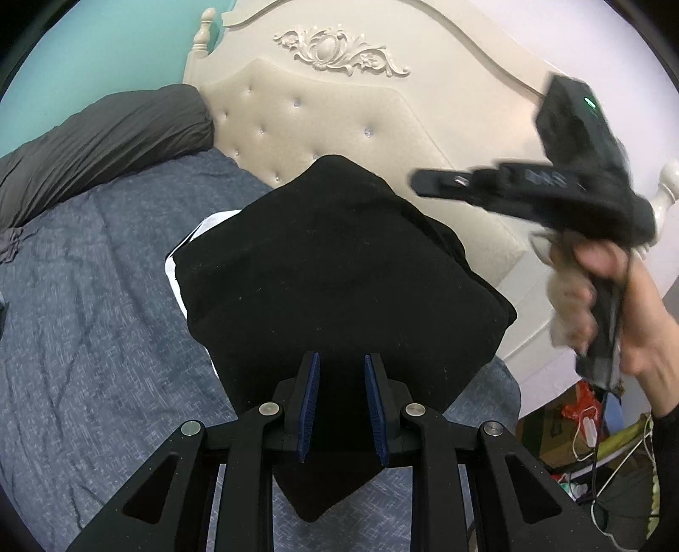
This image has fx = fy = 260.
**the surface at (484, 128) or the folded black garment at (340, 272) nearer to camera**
The folded black garment at (340, 272) is closest.

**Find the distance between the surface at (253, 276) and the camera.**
It's about 153 mm away.

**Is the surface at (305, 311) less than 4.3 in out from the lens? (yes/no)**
No.

